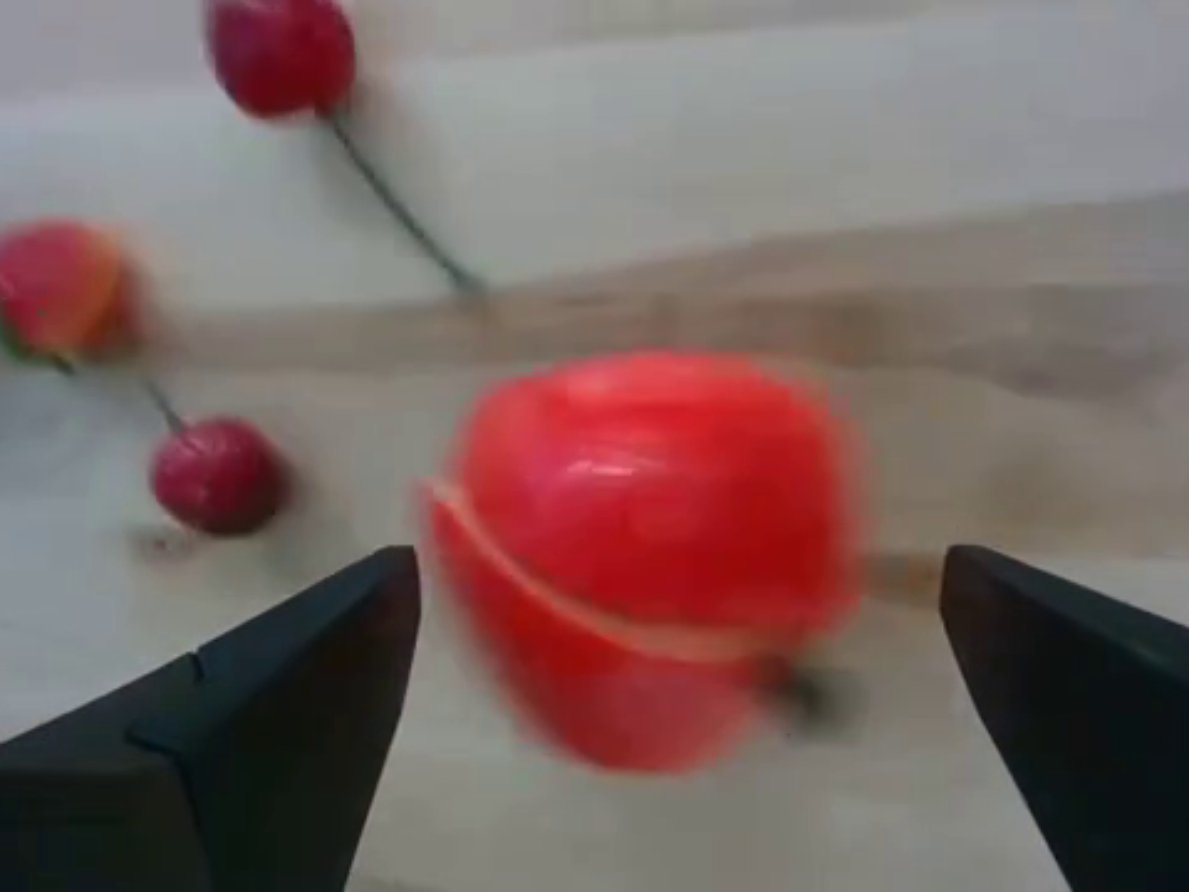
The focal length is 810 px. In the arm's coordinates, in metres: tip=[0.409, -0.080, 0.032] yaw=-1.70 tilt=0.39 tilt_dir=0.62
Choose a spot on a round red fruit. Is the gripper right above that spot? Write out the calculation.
Round red fruit: at (645, 558)
Going straight down, the gripper lands at: (706, 577)
Error right in the image ≈ -0.006 m
Error up in the image ≈ 0.004 m
Image right, in the arm's axes = (cos(yaw), sin(yaw)) = (cos(-1.70), sin(-1.70)) = (-0.129, -0.992)
Image up, in the arm's axes = (-sin(yaw), cos(yaw)) = (0.992, -0.129)
Move = error right × image right + error up × image up = -0.006 × (-0.129, -0.992) + 0.004 × (0.992, -0.129) = (0.005, 0.005) m
Goal = tip + move = (0.409, -0.080) + (0.005, 0.005) = (0.414, -0.075) m
Length of the move = √(0.005² + 0.005²) = 0.007 m
Lined up (within 0.02 m)? 0.007 < 0.02, so yes
